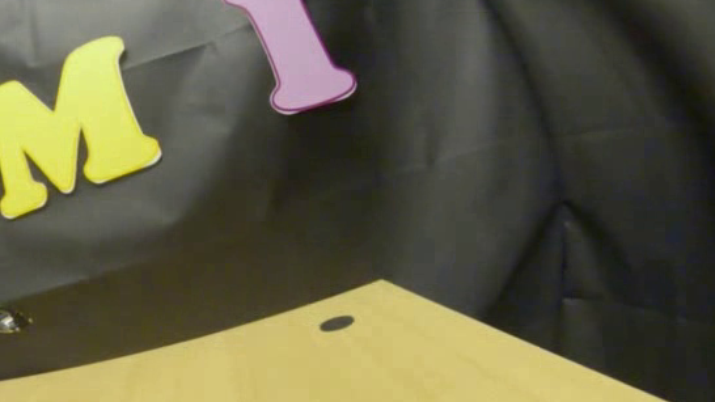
**Is the camera closer to the point at <354, 372> than to the point at <13, 187>?**
Yes.

**Is the camera closer to the point at <149, 330> than to the point at <504, 15>?**
Yes.

**What's the depth of the point at <216, 121> in this frame in centimetres? Just the number.**
68.7

**Find the depth of the point at <266, 1>. I need it in centimetres. Just the number.**
72.1

**Check whether the distance from the camera to the point at <261, 123> is below 160 cm.**
Yes.

